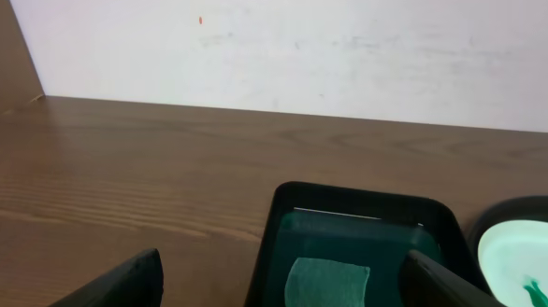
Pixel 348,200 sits 0.340 m from the camera.
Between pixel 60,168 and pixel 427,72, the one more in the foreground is pixel 60,168.
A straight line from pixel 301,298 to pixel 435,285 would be 0.179 m long.
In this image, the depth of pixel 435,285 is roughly 0.073 m.
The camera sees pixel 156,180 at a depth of 0.409 m.
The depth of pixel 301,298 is 0.232 m.
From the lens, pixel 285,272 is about 0.283 m away.
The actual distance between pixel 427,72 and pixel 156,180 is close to 0.499 m.
